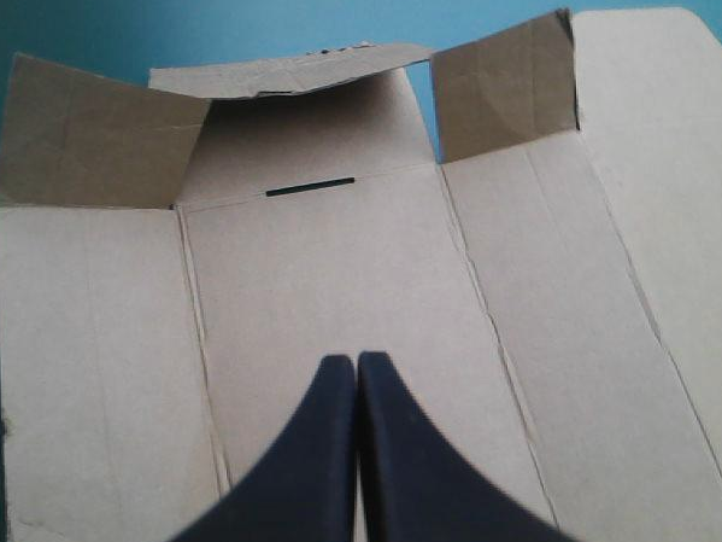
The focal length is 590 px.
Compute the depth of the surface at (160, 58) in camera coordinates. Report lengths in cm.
40.8 cm.
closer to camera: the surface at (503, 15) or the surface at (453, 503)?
The surface at (453, 503).
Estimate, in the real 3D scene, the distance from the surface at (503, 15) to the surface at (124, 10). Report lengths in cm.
28.2 cm.
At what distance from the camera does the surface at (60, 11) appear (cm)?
41.1 cm.
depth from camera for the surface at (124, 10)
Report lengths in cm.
41.8 cm.
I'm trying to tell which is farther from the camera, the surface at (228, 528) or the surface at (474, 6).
The surface at (474, 6).
